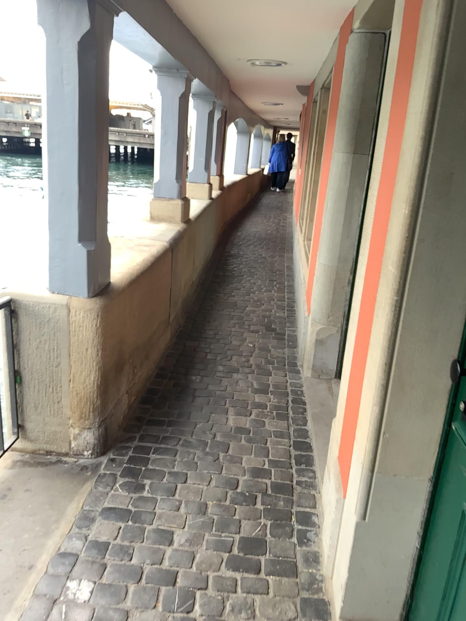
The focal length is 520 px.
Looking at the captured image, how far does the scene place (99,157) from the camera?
202 centimetres

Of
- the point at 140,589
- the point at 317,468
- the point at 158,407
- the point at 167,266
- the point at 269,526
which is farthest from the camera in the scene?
the point at 167,266

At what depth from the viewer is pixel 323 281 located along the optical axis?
3104mm

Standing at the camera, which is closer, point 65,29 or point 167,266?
point 65,29

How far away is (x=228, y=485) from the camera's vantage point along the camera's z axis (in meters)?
2.20

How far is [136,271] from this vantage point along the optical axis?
2627 millimetres

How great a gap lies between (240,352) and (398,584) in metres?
2.23

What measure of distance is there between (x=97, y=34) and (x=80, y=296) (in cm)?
103

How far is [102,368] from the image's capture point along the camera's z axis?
7.63 feet

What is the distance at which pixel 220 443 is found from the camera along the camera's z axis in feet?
8.23

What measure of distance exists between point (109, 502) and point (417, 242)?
61.2 inches

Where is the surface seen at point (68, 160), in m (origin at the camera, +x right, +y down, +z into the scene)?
(-0.63, -0.55, 1.99)

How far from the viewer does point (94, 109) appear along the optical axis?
6.41ft

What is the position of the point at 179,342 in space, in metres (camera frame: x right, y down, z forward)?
(-0.38, 0.28, 3.74)

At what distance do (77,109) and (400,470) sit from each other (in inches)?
64.6

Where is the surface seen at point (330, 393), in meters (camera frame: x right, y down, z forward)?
(0.56, 0.51, 2.97)

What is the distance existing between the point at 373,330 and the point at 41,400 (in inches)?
60.5

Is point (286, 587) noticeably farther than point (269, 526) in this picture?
No

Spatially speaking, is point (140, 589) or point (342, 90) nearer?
point (140, 589)

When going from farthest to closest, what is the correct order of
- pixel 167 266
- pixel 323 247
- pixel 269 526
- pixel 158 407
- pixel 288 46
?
pixel 288 46, pixel 167 266, pixel 323 247, pixel 158 407, pixel 269 526

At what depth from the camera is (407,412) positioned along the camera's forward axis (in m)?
1.35

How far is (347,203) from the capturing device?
2906 mm

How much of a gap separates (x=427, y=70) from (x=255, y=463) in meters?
1.76
